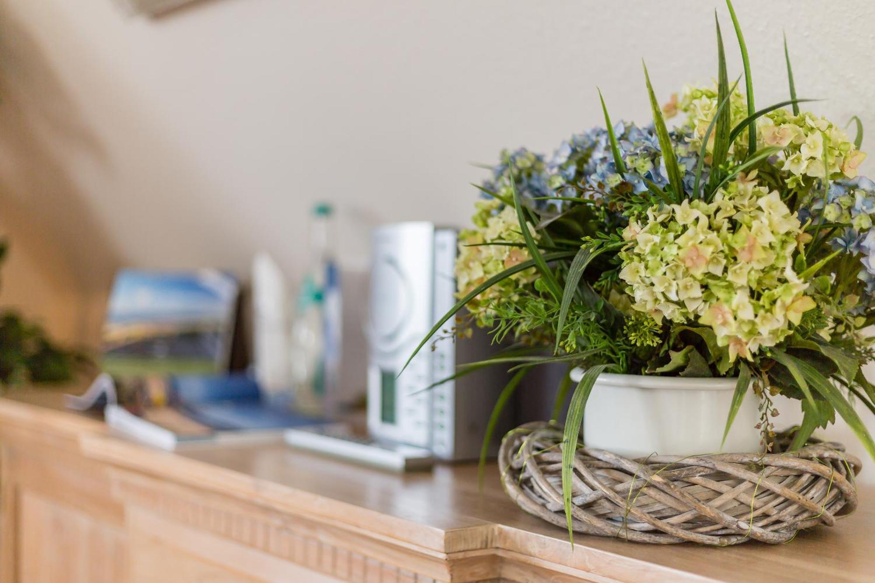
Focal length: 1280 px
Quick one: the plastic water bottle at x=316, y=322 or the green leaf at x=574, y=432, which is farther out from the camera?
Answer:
the plastic water bottle
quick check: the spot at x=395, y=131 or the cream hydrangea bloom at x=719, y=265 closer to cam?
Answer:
the cream hydrangea bloom at x=719, y=265
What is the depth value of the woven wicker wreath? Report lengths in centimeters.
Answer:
about 98.6 cm
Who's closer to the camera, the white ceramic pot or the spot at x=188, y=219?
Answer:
the white ceramic pot
